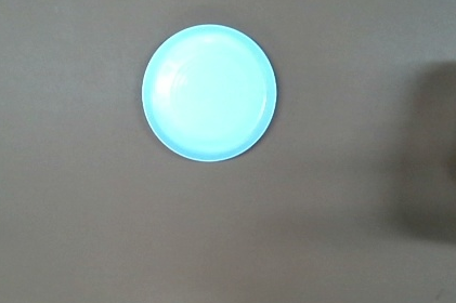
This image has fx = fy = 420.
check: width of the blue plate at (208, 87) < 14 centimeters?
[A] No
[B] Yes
[A] No
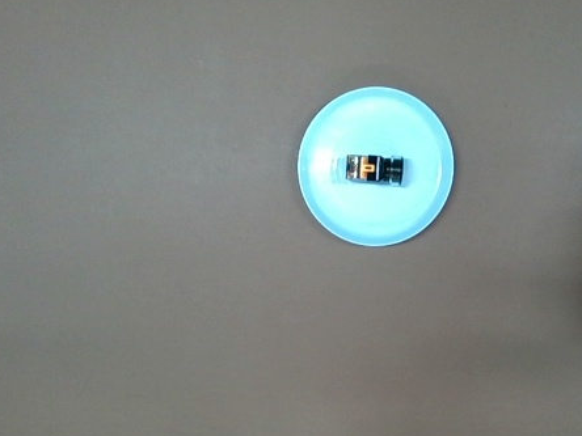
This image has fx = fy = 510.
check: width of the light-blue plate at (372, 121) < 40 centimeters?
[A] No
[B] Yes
[B] Yes
